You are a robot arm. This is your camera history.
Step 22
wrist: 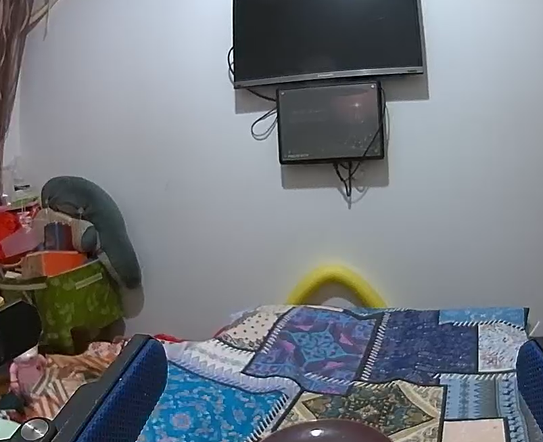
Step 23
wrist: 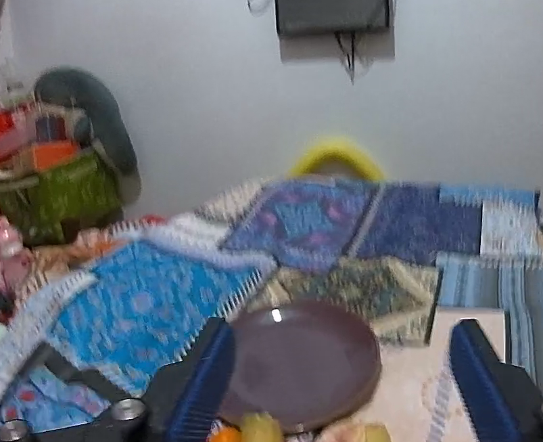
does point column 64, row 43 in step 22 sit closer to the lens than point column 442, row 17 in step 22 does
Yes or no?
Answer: no
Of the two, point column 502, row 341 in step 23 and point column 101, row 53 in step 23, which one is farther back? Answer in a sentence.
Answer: Checking point column 502, row 341 in step 23 against point column 101, row 53 in step 23, the farther from the camera turns out to be point column 101, row 53 in step 23.
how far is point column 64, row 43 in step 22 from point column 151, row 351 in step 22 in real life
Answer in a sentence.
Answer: Measured point to point, point column 151, row 351 in step 22 and point column 64, row 43 in step 22 are 2.24 m apart.
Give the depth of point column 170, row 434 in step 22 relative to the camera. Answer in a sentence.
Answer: As far as I can tell, point column 170, row 434 in step 22 is 0.53 m from the camera.
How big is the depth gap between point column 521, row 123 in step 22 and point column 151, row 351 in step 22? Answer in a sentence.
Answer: Point column 521, row 123 in step 22 is more remote from the camera than point column 151, row 351 in step 22 by 1.22 m.
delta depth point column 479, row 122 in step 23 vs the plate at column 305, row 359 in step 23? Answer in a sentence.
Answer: From the viewpoint, point column 479, row 122 in step 23 is farther than the plate at column 305, row 359 in step 23 by approximately 0.88 m.
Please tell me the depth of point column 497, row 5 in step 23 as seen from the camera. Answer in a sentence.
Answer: The estimated depth of point column 497, row 5 in step 23 from the camera is 1.13 m.
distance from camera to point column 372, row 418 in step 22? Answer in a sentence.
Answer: From the lens, point column 372, row 418 in step 22 is about 0.57 m away.
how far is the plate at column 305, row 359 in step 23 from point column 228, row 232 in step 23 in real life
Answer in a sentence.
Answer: distance from point column 228, row 232 in step 23 to the plate at column 305, row 359 in step 23 is roughly 0.33 m
